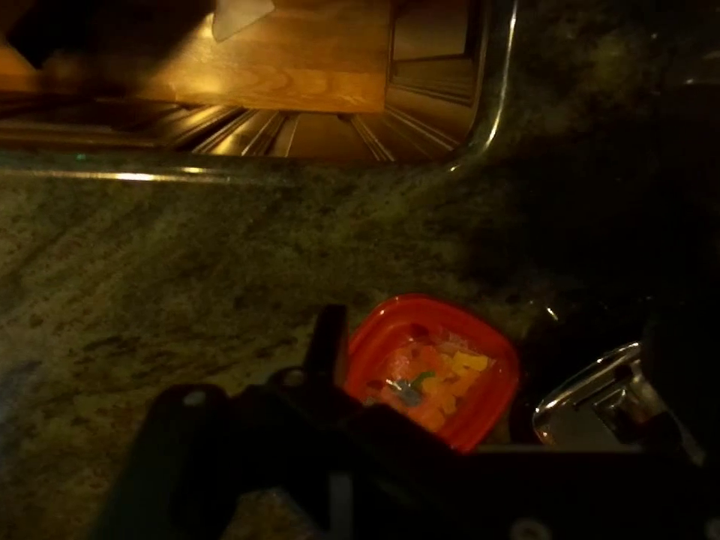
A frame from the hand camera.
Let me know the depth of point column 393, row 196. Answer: around 0.437 m
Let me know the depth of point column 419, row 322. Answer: around 0.456 m
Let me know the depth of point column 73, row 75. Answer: around 1.239 m
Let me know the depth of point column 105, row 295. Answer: around 0.445 m
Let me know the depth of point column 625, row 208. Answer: around 0.459 m
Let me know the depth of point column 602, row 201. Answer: around 0.455 m
